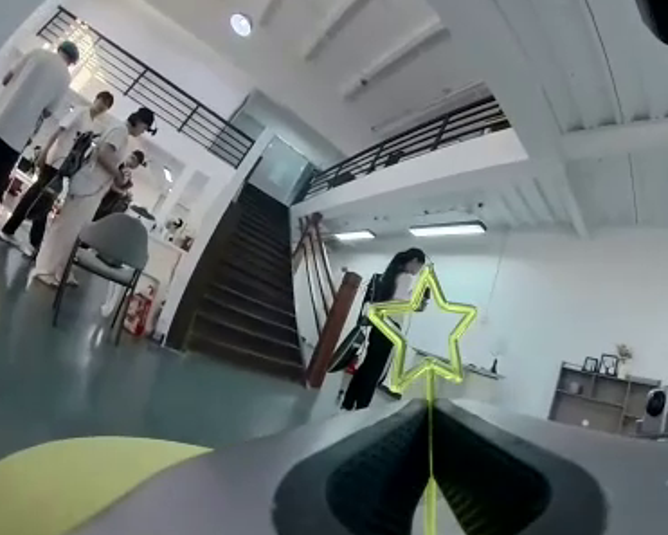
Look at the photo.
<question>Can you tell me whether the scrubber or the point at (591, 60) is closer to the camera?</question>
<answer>can't see any scrubber</answer>
<question>Where in the image can you see the star stick?</question>
<answer>(427, 334)</answer>
